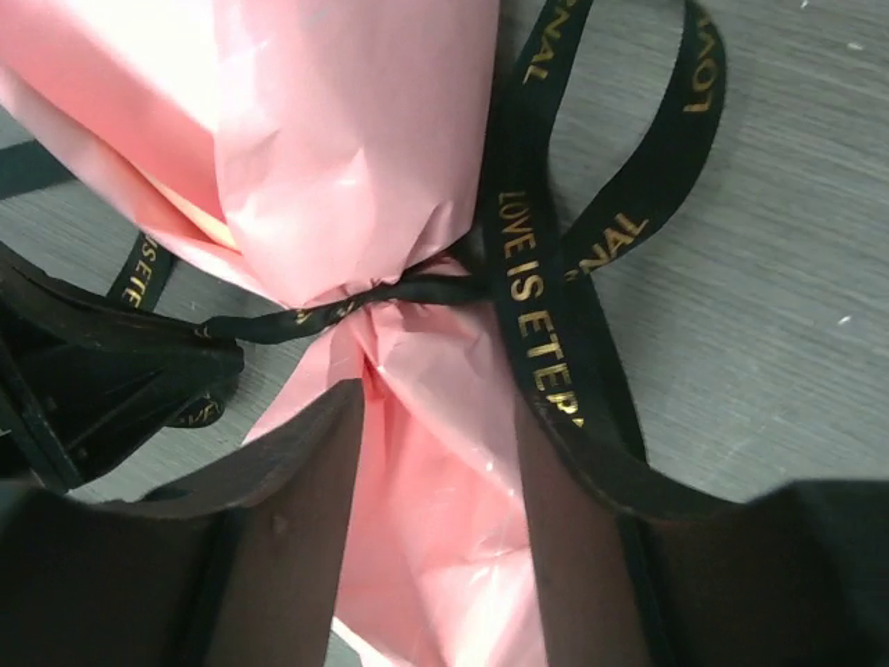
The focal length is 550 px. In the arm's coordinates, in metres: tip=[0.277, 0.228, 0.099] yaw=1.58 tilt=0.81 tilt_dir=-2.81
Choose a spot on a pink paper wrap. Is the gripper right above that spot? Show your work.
Pink paper wrap: pixel (316, 125)
Going straight down, the gripper lands at: (464, 380)
Error right in the picture ≈ -0.031 m
Error up in the picture ≈ 0.072 m
Picture right, in the arm's axes = (cos(yaw), sin(yaw)) = (cos(1.58), sin(1.58)) = (-0.009, 1.000)
Picture up, in the arm's axes = (-sin(yaw), cos(yaw)) = (-1.000, -0.009)
Move = error right · picture right + error up · picture up = -0.031 · (-0.009, 1.000) + 0.072 · (-1.000, -0.009) = (-0.072, -0.032) m
Goal = tip + move = (0.277, 0.228) + (-0.072, -0.032) = (0.205, 0.196) m
Length of the move = √((-0.072)² + (-0.032)²) = 0.079 m
Lined up (within 0.02 m)? 0.079 ≥ 0.02, so no
